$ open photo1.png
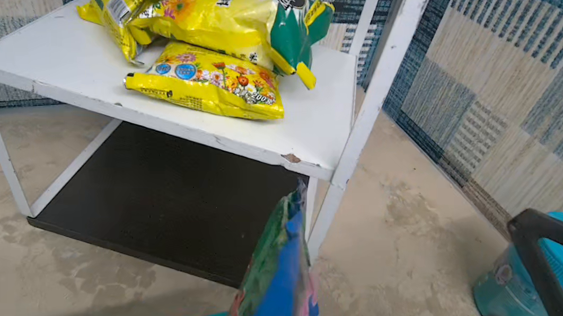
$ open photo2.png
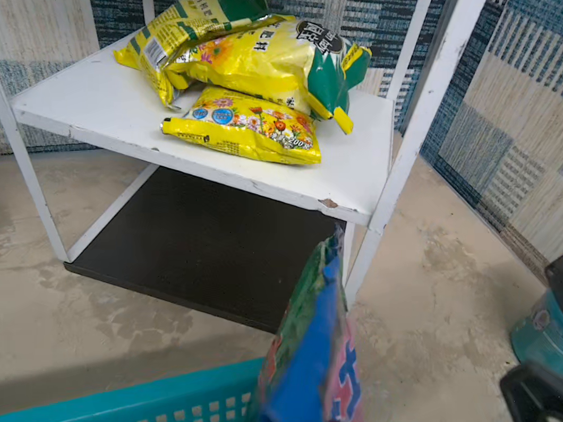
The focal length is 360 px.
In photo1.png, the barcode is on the left.
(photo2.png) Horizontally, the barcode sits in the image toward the left.
